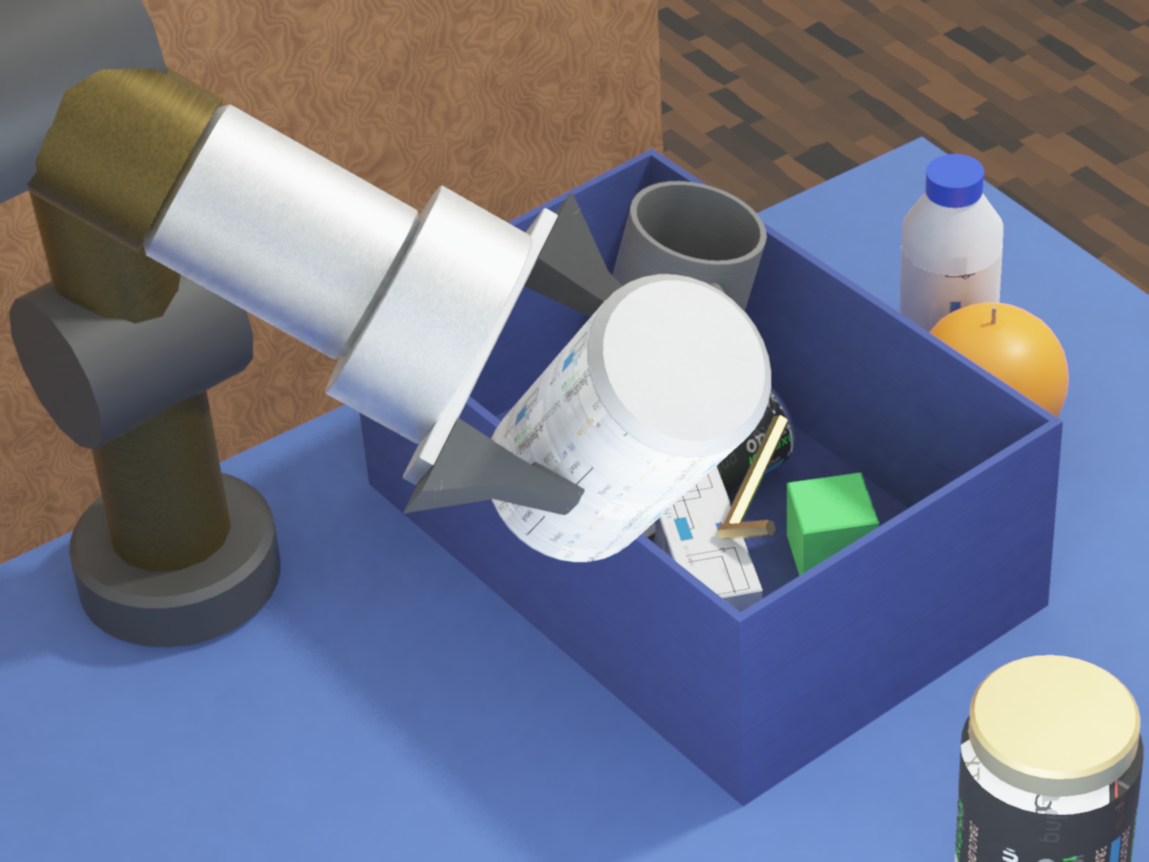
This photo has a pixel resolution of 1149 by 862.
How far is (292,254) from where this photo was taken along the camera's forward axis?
3.123 feet

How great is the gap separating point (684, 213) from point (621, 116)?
1.765 feet

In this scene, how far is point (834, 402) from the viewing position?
1.460 metres

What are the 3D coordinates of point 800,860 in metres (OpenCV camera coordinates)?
(0.103, 0.195, 1.278)

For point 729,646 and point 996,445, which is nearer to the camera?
point 729,646

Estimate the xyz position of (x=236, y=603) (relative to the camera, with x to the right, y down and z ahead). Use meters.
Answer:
(-0.168, 0.086, 1.397)

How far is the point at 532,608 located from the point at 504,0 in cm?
58.8

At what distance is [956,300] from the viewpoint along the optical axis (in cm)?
149.4

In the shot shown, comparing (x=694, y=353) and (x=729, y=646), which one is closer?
(x=694, y=353)

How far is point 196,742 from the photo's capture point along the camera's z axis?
135.4 cm

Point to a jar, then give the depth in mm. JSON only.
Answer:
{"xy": [1049, 765], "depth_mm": 1132}

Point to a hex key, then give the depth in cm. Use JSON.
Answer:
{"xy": [749, 487], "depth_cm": 138.3}

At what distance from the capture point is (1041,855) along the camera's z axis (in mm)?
1157

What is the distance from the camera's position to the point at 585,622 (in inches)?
53.21

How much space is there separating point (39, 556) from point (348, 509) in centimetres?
16.1

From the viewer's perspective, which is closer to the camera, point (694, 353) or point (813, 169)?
point (694, 353)

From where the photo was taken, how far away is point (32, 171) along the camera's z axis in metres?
0.949

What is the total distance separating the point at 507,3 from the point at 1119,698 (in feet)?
2.760

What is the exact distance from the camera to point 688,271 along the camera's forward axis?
138.5 cm
